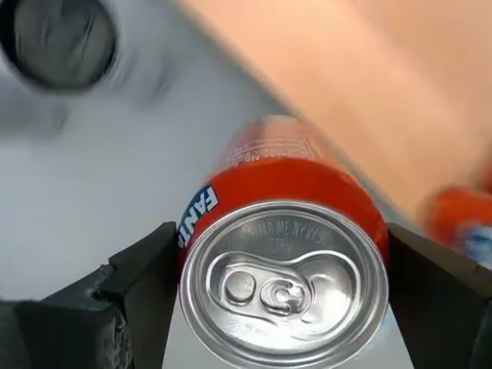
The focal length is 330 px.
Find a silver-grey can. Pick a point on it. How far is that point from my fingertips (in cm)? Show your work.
Where the fingertips would meet: pixel (276, 245), depth ≈ 11.0 cm
Silver-grey can: pixel (285, 301), depth ≈ 8.5 cm
Ahead = object depth - fingertip depth = 8.5 - 11.0 = -2.5 cm
Right of the fingertips ≈ 0.0 cm
Down from the fingertips ≈ 1.0 cm
Distance = √(ahead² + right² + down²) = √((-2.5)² + 0.0² + 1.0²) = 2.7 cm
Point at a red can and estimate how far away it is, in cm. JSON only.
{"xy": [278, 165], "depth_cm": 8.8}
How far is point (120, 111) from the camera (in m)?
0.304
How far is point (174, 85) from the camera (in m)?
0.304
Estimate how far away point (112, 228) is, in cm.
32.5
